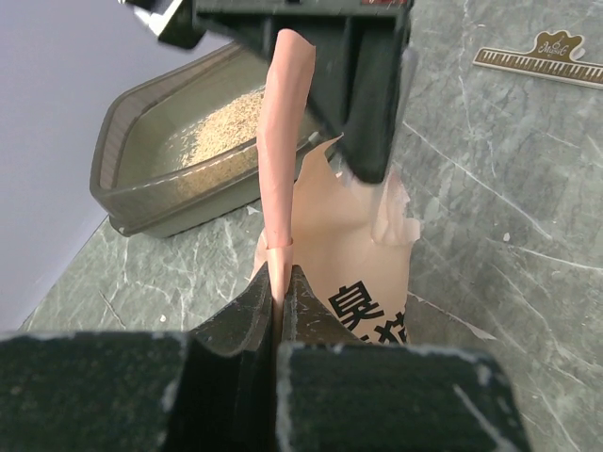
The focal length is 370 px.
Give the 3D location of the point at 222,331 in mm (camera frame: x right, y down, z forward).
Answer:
(-17, 23, 80)

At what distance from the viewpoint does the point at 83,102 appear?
1.896ft

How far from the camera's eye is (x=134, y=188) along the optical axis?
0.44 metres

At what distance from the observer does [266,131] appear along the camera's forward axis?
0.11 metres

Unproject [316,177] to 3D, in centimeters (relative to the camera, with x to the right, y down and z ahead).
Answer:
(0.7, -2.3, 16.5)

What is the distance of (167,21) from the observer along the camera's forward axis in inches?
8.36

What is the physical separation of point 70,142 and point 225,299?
0.39 metres

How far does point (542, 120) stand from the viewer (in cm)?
35.5

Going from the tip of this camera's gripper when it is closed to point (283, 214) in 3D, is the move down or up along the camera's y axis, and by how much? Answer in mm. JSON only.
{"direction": "up", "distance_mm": 22}

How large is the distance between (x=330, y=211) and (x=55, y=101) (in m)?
0.57

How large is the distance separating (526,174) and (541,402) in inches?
7.65

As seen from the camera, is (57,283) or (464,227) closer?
(464,227)

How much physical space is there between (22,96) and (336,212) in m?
0.57

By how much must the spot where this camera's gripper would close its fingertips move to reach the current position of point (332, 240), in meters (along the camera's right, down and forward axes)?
(0.020, -0.012, 0.018)

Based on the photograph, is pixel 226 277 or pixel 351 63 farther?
pixel 226 277

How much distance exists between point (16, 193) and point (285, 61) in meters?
0.62

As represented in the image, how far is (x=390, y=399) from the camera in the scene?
0.102ft

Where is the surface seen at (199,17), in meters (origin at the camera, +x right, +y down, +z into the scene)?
(-0.048, -0.101, 0.174)

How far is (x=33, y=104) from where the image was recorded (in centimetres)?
53.3

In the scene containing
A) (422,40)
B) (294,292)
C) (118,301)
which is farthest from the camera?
(118,301)

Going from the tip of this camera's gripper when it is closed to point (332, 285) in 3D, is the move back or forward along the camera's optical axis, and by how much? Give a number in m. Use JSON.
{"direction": "forward", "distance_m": 0.021}

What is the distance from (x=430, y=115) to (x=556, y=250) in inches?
7.95

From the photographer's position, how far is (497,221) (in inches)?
12.98

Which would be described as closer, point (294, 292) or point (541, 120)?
point (294, 292)

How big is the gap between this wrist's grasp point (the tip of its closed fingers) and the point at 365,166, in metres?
0.07

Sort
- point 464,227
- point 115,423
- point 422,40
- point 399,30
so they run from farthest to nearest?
point 422,40 > point 464,227 > point 399,30 > point 115,423

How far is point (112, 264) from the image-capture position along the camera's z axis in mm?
571
